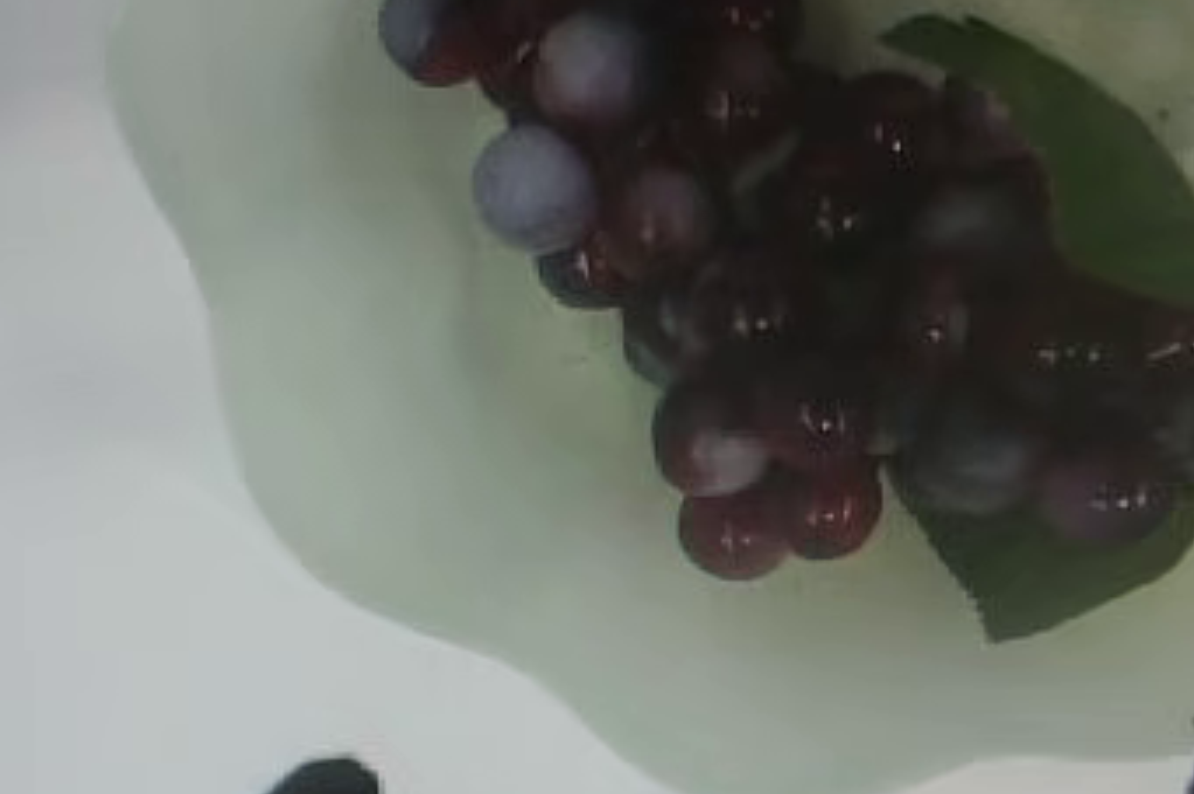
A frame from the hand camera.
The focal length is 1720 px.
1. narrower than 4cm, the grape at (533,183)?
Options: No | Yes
Yes
